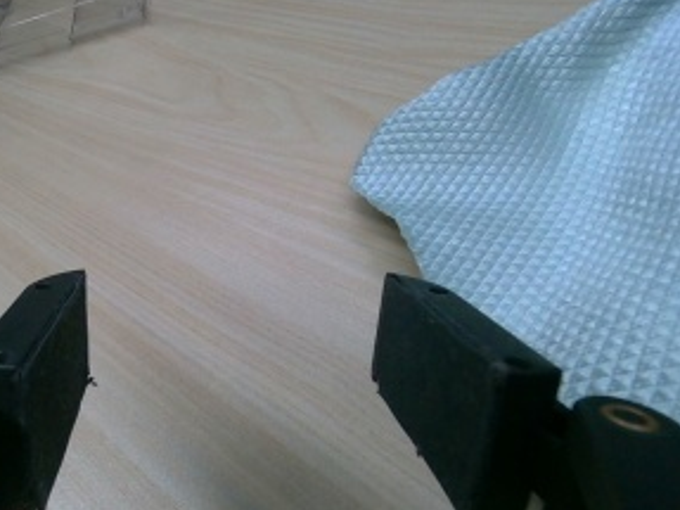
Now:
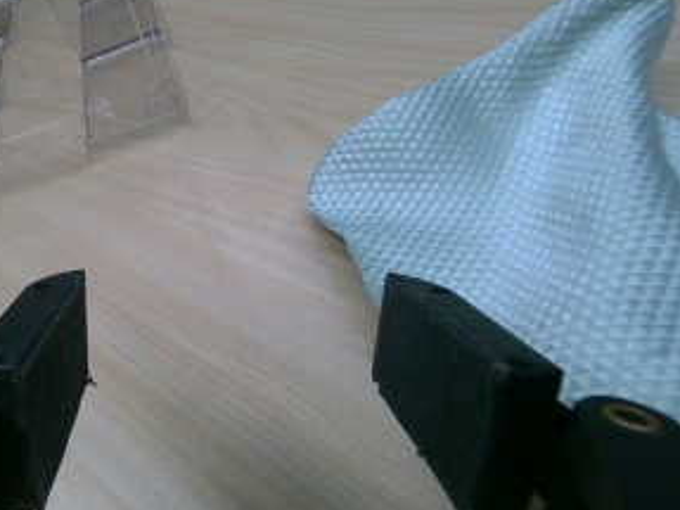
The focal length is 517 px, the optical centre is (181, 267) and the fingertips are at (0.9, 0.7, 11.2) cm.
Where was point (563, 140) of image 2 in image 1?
[633, 121]
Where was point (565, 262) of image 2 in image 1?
[643, 248]
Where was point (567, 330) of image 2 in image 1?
[653, 321]
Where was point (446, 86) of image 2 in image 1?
[506, 62]
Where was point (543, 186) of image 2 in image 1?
[611, 169]
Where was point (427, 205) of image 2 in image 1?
[482, 188]
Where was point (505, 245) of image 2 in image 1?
[569, 231]
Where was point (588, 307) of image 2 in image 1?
[677, 296]
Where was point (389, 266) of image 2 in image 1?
[444, 251]
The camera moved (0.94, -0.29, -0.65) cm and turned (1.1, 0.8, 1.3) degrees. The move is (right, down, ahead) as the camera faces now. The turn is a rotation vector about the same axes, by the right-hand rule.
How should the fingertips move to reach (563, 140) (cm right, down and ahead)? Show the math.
Match in image 1: (633, 121)
Lens distortion: small
With the camera's turn undone = (633, 121) rotated by (-1.1, -0.8, -1.3) degrees = (615, 123)
Shift in x = 615 - 563 = 52 px
Pixels from centre = 615 - 181 = 434 px
Depth = (focal length * move right - pixels from centre * move ahead) / shift = (517 * 0.94 - 434 * (-0.65)) / 52 = (485.98 - (-282.1)) / 52 = 768.08 / 52 = 14.8 cm
Right of the camera ~ 11.1 cm
Down from the camera ~ -3.7 cm
Offset = (right, down, depth) - fingertips = (11.1, -3.7, 14.8) - (0.9, 0.7, 11.2) = (10.2, -4.4, 3.6) cm
Would closing now pinch that exact spot? no
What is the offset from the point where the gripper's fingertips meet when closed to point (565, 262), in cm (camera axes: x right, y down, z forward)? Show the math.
Match in image 1: (643, 248)
Lens distortion: small
With the camera's turn undone = (643, 248) rotated by (-1.1, -0.8, -1.3) degrees = (629, 248)
Shift in x = 629 - 565 = 64 px
Pixels from centre = 629 - 181 = 448 px
Depth = (focal length * move right - pixels from centre * move ahead) / shift = (517 * 0.94 - 448 * (-0.65)) / 64 = (485.98 - (-291.2)) / 64 = 777.18 / 64 = 12.1 cm
Right of the camera = (x - centre x) * depth / focal length = (565 - 181) * 12.1 / 517 = 9.0 cm
Down from the camera = (y - centre y) * depth / focal length = (262 - 267) * 12.1 / 517 = -0.1 cm
Offset = (right, down, depth) - fingertips = (9.0, -0.1, 12.1) - (0.9, 0.7, 11.2) = (8.1, -0.8, 0.9) cm
Would closing now pinch that exact spot? no
